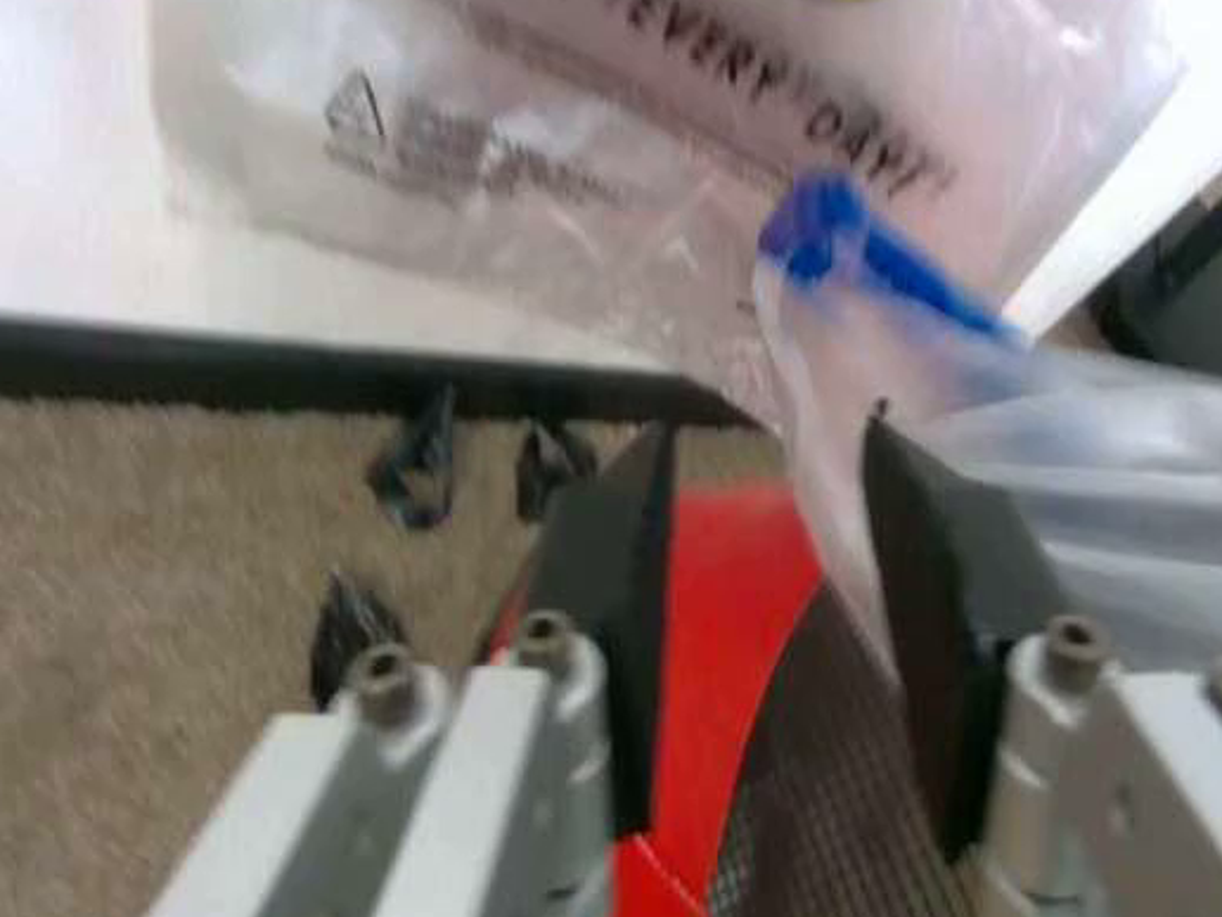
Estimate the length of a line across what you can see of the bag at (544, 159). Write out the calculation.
Actual size ≈ 35.7 cm
Edge pixels: (171, 159), (1116, 159)
Size in the image = 1116 - 171 = 945 px
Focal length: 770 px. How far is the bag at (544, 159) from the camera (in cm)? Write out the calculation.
Distance = focal length × actual size / size in the image = 770 × 35.7 / 945 = 29.1 cm
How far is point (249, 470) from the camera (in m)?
0.444
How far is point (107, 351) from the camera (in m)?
0.394
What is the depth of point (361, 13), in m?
0.254
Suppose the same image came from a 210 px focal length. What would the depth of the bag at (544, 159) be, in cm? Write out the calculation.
Distance = focal length × actual size / size in the image = 210 × 35.7 / 945 = 7.9 cm
